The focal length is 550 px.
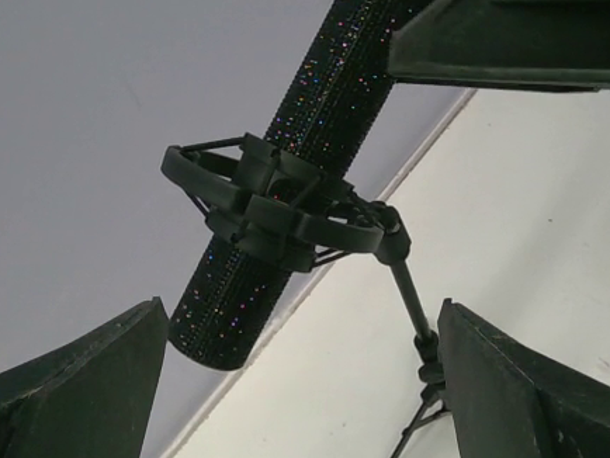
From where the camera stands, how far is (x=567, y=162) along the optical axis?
0.658 metres

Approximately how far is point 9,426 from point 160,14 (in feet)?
1.358

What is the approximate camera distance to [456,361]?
0.132 m

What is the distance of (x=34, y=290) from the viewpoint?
441mm

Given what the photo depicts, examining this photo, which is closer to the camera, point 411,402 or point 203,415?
point 411,402

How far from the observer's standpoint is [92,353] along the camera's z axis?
0.351 ft

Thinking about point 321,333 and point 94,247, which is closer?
point 94,247

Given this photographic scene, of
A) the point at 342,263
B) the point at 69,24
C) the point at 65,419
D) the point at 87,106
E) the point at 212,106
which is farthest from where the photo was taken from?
the point at 342,263

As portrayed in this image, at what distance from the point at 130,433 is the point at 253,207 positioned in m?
0.091

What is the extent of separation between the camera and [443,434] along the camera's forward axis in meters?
0.517

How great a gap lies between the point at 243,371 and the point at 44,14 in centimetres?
41.9

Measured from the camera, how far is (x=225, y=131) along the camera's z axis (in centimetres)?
52.3

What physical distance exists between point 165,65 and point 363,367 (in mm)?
359

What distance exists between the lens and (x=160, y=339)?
5.88 inches

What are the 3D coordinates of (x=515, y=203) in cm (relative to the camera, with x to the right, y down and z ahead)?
(25.1, -3.1, 64.8)

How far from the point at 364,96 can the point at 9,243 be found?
0.317 meters

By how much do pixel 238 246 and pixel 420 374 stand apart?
0.240m

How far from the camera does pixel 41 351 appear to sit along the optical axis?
46.5 centimetres

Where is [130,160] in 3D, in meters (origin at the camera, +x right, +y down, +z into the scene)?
(-0.145, -0.056, 0.463)

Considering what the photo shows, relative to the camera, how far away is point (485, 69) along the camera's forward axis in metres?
0.167

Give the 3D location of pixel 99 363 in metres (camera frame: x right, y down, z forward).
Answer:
(-0.040, 0.026, 0.108)

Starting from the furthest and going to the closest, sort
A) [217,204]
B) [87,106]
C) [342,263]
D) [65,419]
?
1. [342,263]
2. [87,106]
3. [217,204]
4. [65,419]
